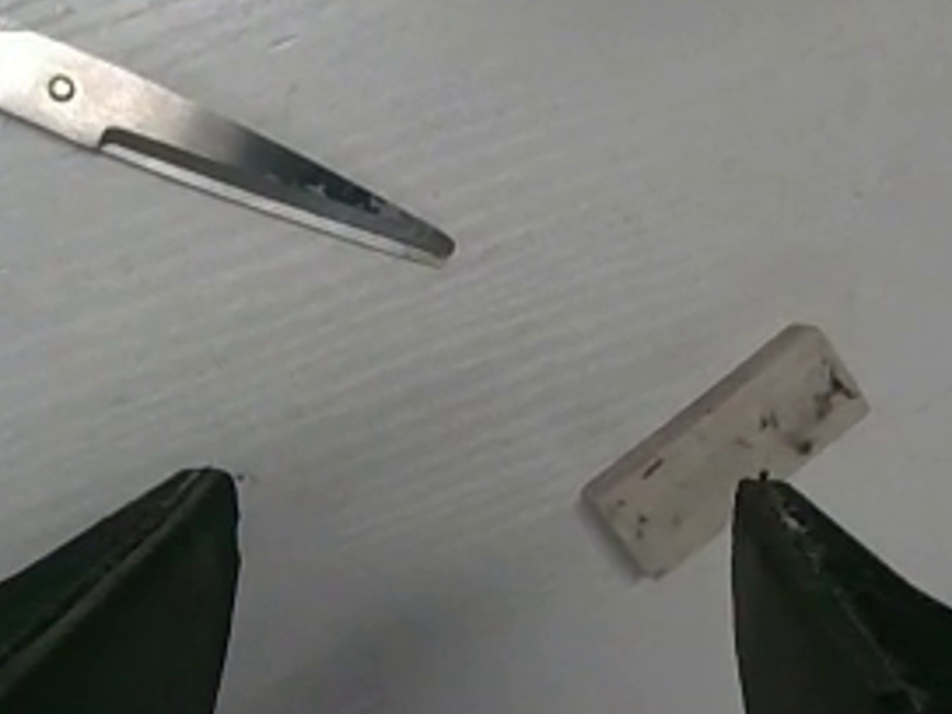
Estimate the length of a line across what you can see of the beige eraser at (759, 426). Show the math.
Physical span: about 5.3 cm
Opposite edges: (617, 538), (837, 365)
Span in pixels = sqrt((837 - 617)^2 + (538 - 365)^2) = 280 px
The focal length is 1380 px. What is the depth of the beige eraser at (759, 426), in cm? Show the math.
Depth = focal length * physical span / span in pixels = 1380 * 5.3 / 280 = 26.1 cm
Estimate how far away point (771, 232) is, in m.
0.266
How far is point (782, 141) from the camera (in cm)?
26.4
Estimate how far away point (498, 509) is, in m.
0.260
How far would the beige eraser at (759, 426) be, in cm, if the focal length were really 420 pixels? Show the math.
Depth = focal length * physical span / span in pixels = 420 * 5.3 / 280 = 8.0 cm
